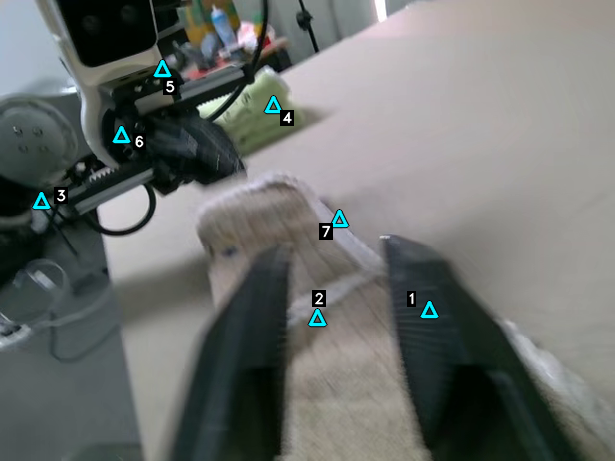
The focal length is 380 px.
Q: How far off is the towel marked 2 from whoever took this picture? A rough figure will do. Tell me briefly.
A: Around 224 mm.
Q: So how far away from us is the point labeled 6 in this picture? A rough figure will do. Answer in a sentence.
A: That's 202 mm.
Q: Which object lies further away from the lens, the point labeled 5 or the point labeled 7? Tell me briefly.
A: Looks like the point labeled 7.
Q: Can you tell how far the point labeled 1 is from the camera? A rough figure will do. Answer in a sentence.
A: It's about 70 mm away.
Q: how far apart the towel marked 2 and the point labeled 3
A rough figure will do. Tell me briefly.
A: Roughly 243 mm.
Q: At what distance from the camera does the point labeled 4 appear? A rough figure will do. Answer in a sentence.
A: The depth is 490 mm.
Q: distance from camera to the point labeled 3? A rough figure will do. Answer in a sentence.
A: I'd estimate 302 mm.
